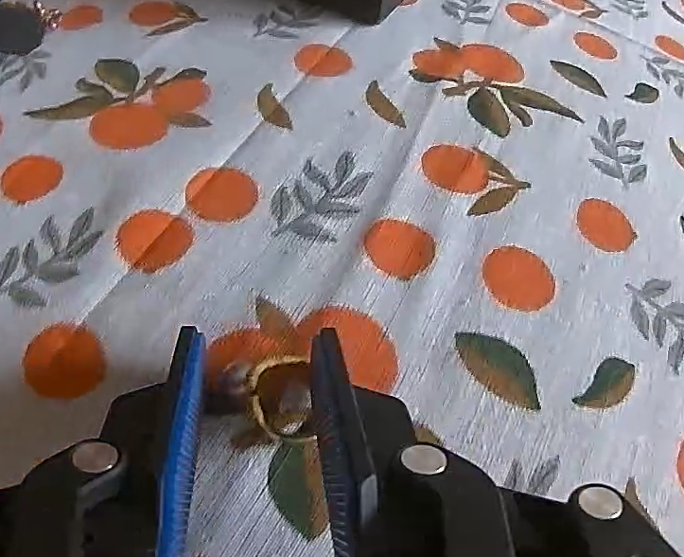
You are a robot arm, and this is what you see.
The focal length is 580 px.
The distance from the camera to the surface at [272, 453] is 12 cm.
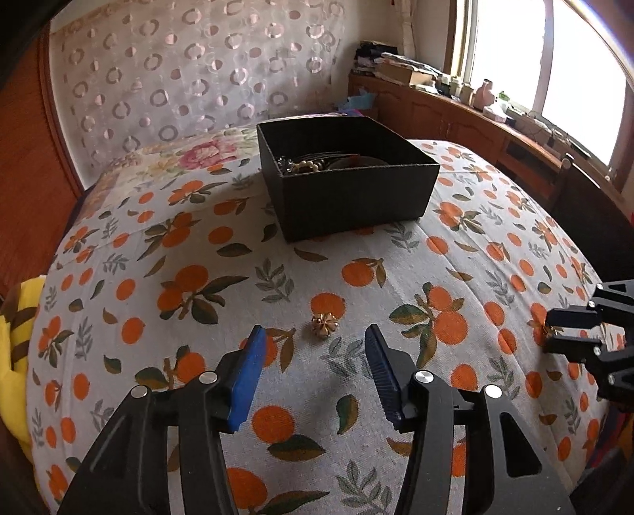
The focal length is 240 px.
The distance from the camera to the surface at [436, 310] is 15 cm.
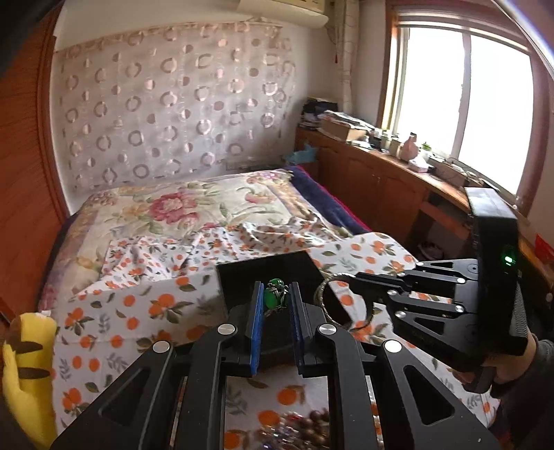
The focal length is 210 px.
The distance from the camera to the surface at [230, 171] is 205 cm.
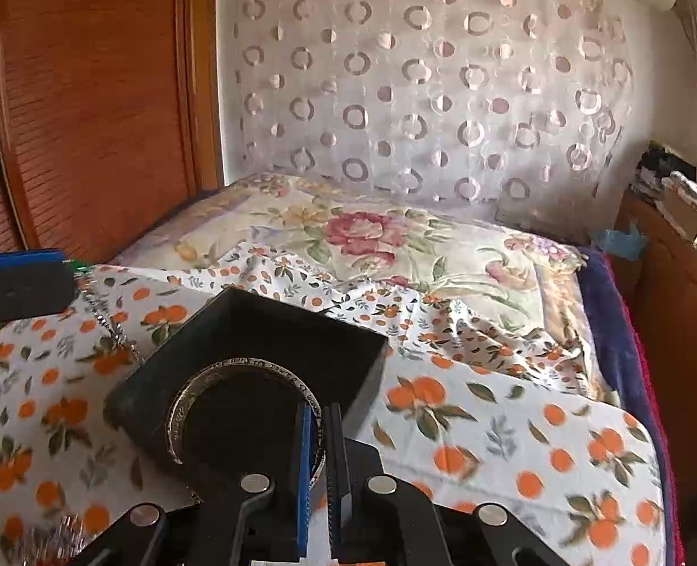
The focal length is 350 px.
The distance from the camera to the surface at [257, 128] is 203 cm.
